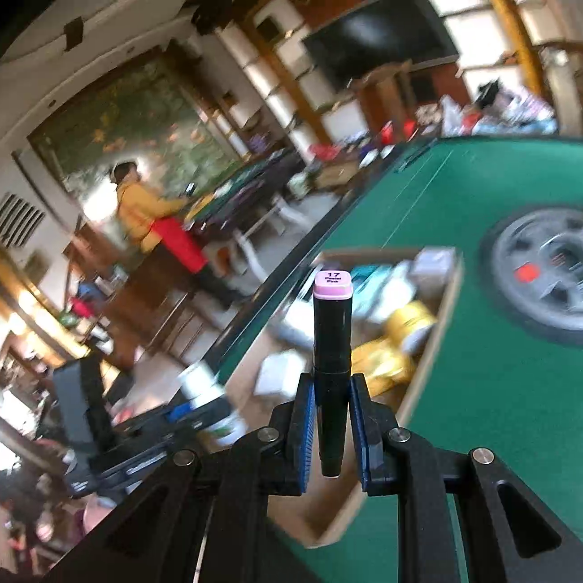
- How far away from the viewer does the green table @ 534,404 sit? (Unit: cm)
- About 16.5 cm
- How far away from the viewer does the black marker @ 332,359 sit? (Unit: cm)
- About 10.1 cm
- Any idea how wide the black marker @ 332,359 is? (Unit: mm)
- About 14 mm
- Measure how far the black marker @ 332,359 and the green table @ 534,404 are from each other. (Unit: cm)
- About 18.4 cm
